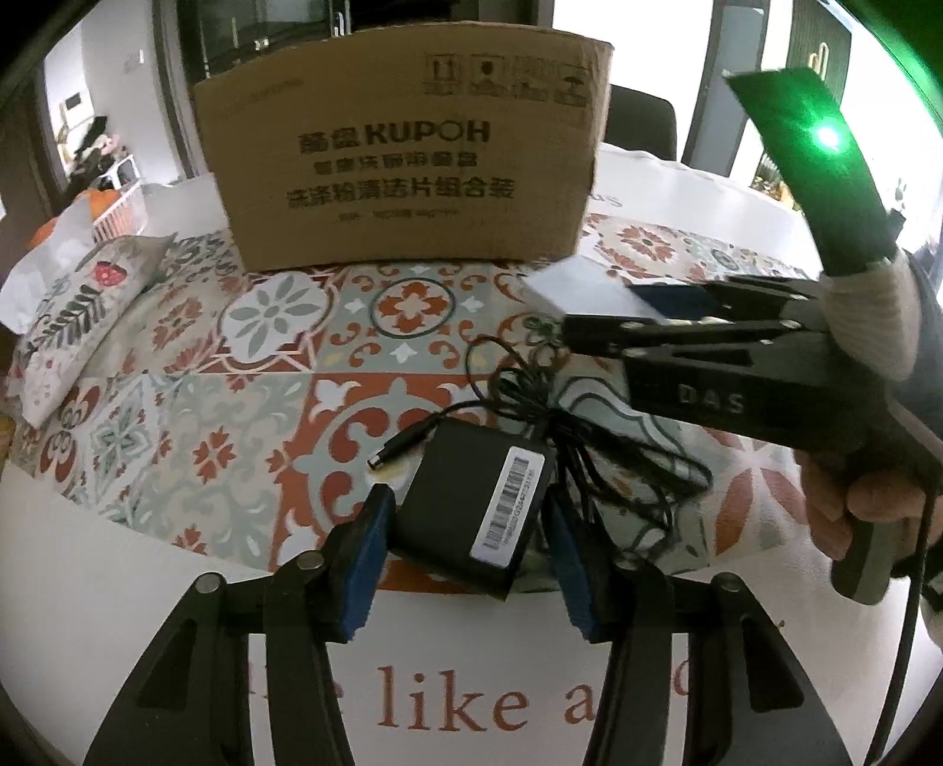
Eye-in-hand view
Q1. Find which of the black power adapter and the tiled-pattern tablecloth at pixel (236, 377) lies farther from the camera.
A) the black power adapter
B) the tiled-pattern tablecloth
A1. B

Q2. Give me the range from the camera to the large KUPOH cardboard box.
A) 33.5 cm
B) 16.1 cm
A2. B

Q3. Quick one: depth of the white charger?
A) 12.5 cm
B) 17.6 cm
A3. B

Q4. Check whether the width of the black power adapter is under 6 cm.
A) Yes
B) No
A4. A

